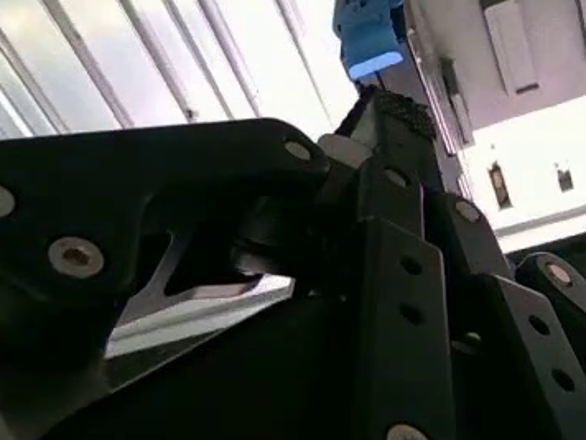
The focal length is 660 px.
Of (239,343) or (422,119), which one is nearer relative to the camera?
(239,343)

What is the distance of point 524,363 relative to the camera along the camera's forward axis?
0.276 feet

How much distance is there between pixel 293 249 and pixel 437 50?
0.263 meters

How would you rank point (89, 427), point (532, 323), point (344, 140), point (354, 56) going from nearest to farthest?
1. point (89, 427)
2. point (532, 323)
3. point (344, 140)
4. point (354, 56)

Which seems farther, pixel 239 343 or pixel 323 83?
pixel 323 83

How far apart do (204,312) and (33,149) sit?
409 mm

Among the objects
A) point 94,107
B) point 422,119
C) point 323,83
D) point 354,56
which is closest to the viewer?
point 422,119

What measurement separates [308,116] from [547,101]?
13.8cm

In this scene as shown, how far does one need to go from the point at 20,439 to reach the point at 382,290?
44 mm

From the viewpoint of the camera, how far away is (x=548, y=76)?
34.6 centimetres

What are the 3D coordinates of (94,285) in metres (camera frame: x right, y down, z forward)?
(-0.021, 0.007, 0.072)

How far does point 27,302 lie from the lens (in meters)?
0.069

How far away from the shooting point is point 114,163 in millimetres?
90

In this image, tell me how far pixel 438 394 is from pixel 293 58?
0.313 m

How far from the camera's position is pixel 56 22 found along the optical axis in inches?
14.42

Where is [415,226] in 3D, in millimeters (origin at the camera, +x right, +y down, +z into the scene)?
(21, 1, 109)

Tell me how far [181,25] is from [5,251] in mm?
312

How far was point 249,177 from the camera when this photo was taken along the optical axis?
0.334 feet

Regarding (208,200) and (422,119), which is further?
(422,119)

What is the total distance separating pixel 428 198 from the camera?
128 mm

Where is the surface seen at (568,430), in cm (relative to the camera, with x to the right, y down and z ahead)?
(3.2, 2.4, 7.4)

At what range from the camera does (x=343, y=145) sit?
0.441 ft

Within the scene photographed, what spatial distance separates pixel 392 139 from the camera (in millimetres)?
142
